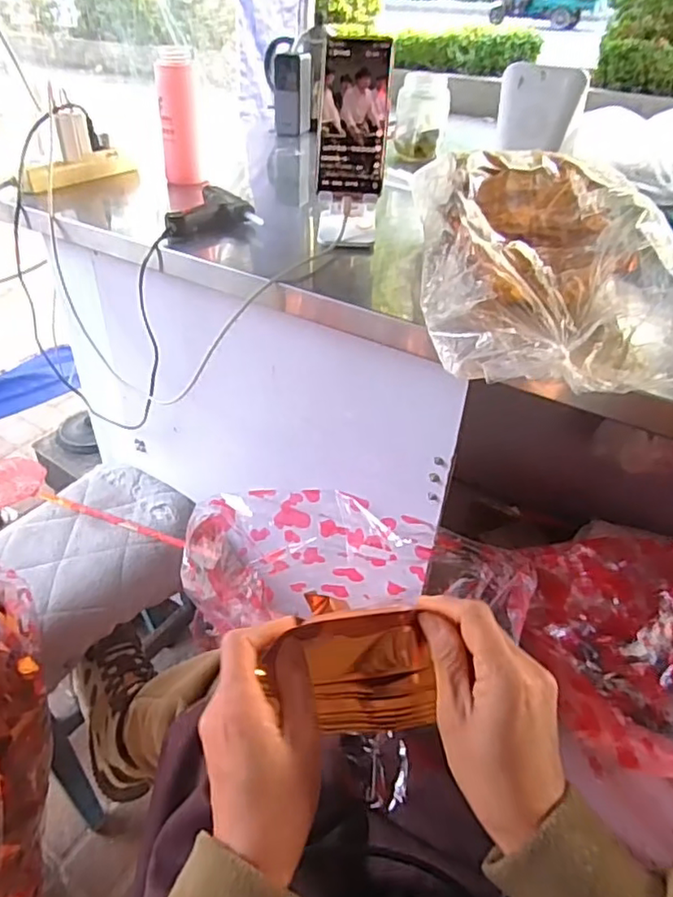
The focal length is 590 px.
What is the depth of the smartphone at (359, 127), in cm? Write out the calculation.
Edge pixels: (364, 36), (353, 199)
Physical size parallel to the image plane ≈ 17.3 cm
Apparent size = sqrt((364 - 353)^2 + (199 - 36)^2) = 163 px
Depth = focal length * physical size / apparent size = 590 * 17.3 / 163 = 62.6 cm
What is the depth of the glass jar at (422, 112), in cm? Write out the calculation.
Edge pixels: (425, 71), (416, 165)
Physical size parallel to the image plane ≈ 14.7 cm
Apparent size = sqrt((425 - 416)^2 + (165 - 71)^2) = 94 px
Depth = focal length * physical size / apparent size = 590 * 14.7 / 94 = 92.3 cm
